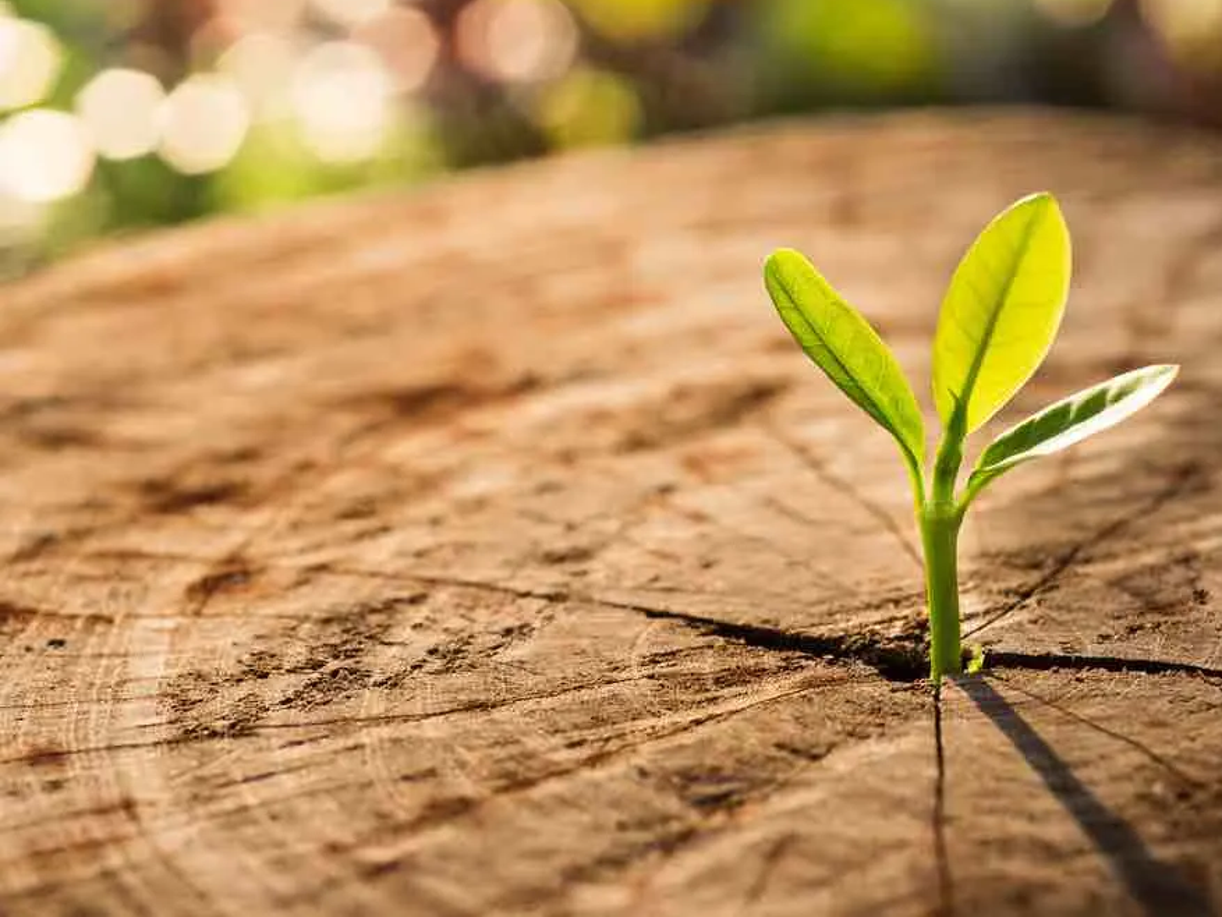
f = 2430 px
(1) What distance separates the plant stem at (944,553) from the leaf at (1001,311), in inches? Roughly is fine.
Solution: I'd say 1 inch.
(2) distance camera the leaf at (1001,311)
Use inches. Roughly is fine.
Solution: 11 inches from the camera.
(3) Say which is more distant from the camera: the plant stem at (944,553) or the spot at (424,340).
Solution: The spot at (424,340) is the more distant one.
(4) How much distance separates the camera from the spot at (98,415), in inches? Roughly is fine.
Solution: 15 inches or so.
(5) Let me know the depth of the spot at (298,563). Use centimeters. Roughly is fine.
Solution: About 33 centimeters from the camera.
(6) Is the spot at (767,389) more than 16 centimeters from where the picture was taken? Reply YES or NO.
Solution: YES
